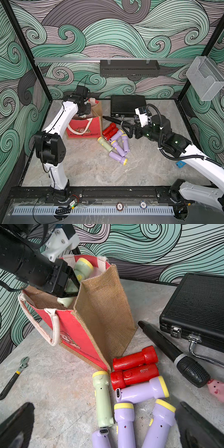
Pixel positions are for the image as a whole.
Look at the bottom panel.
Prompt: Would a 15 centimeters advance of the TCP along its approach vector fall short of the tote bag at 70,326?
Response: yes

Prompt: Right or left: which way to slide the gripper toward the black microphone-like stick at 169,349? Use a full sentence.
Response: Compared with the jaws, the black microphone-like stick at 169,349 is off to the right.

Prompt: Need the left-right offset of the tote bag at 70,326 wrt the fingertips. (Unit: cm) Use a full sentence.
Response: The left/right displacement of the tote bag at 70,326 relative to the tool tip is 6.9 centimeters to the left.

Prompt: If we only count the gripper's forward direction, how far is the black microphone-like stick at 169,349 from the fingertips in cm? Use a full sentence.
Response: The forward offset of the black microphone-like stick at 169,349 from the gripper's fingertips along the approach axis is 25.1 centimeters.

